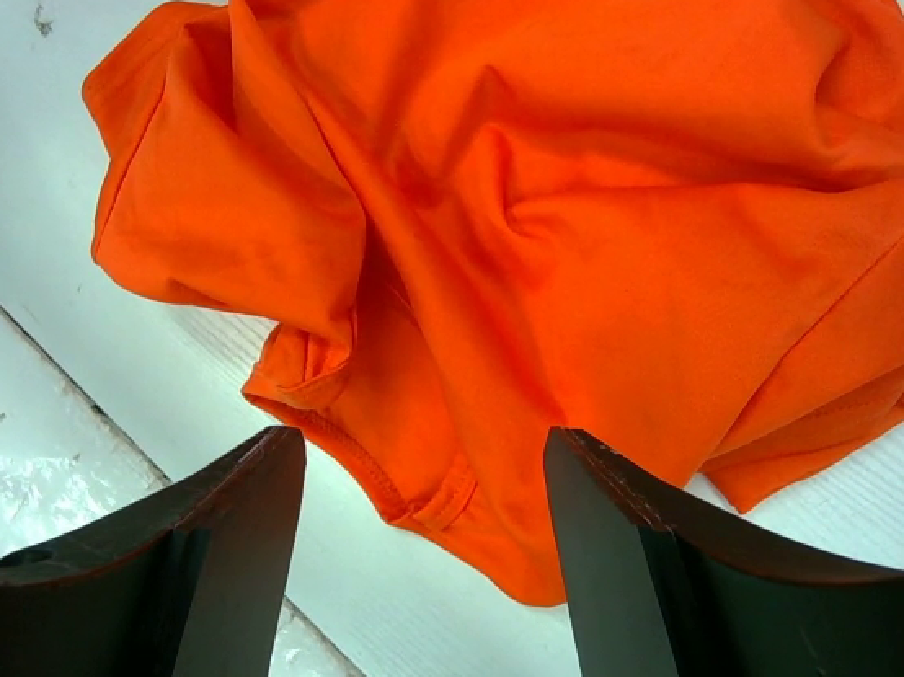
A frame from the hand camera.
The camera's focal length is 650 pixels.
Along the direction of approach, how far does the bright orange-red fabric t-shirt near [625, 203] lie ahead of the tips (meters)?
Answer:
0.12
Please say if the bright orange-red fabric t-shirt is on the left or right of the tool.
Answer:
right
